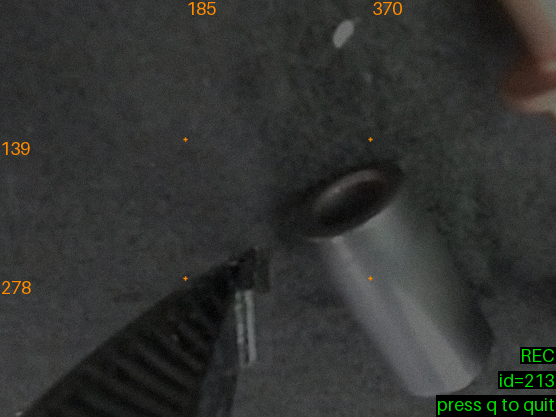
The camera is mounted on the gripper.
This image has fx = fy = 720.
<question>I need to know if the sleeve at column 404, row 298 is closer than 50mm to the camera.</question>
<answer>No</answer>
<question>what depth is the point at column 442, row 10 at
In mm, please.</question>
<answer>97mm.</answer>
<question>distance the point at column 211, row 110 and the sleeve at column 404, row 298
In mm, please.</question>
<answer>44mm or so.</answer>
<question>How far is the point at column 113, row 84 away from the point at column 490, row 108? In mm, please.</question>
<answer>60mm</answer>
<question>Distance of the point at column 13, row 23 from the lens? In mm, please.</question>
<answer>Roughly 118mm from the viewpoint.</answer>
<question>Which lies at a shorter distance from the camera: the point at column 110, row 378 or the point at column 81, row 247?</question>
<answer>The point at column 110, row 378.</answer>
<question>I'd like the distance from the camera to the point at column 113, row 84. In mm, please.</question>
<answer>It's 119mm away.</answer>
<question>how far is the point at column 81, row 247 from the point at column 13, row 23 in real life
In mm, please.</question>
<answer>About 47mm, straight-line.</answer>
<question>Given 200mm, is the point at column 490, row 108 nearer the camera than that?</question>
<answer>Yes</answer>
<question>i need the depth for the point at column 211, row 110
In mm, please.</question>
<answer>About 117mm.</answer>
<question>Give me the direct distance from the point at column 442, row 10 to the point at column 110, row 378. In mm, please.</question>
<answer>67mm or so.</answer>
